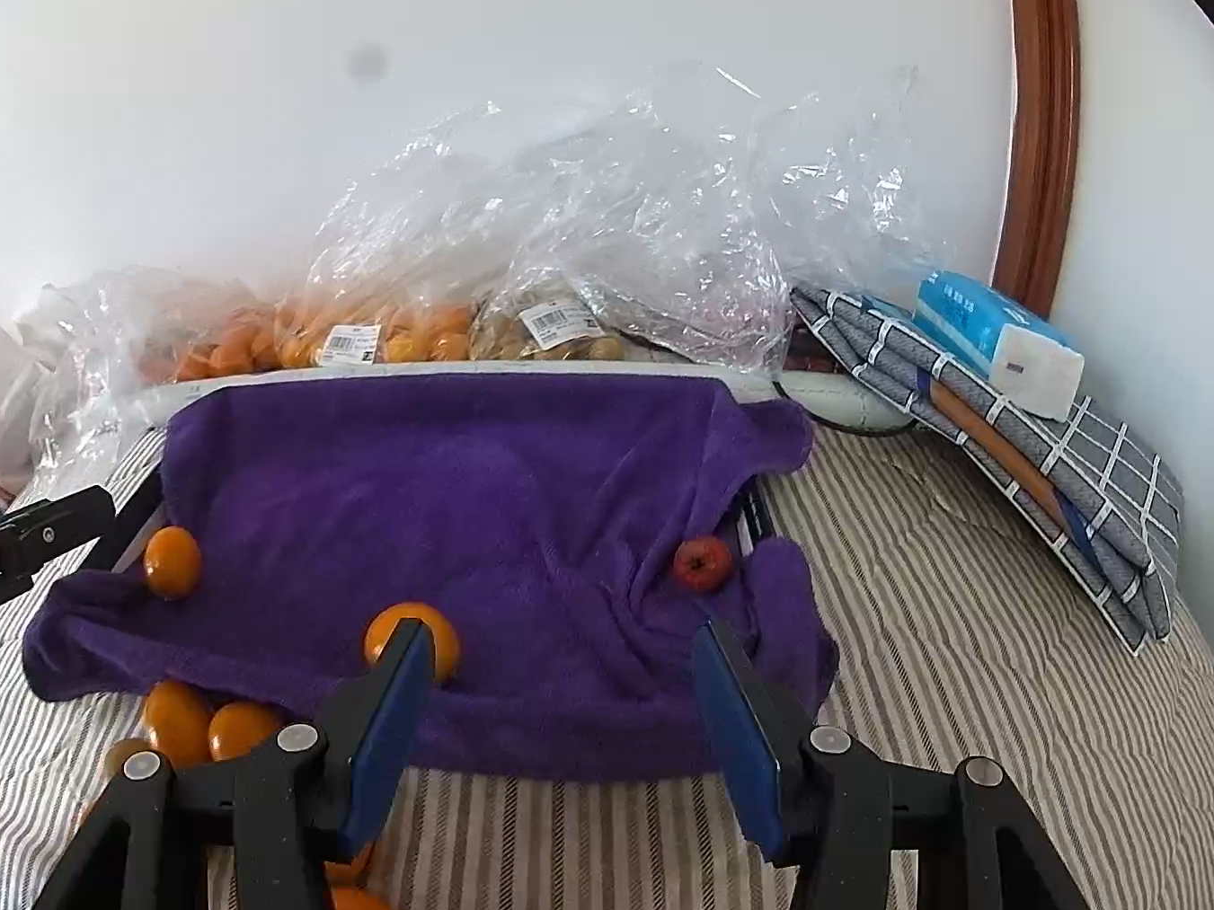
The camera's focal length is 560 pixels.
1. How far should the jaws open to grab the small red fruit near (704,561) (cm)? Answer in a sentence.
The true width of the small red fruit near (704,561) is 2.3 centimetres.
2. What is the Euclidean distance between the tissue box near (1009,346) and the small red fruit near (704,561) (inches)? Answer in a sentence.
The direct distance between the tissue box near (1009,346) and the small red fruit near (704,561) works out to 10.7 inches.
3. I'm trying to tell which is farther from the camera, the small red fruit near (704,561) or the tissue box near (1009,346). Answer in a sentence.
Checking the small red fruit near (704,561) against the tissue box near (1009,346), the farther from the camera turns out to be the tissue box.
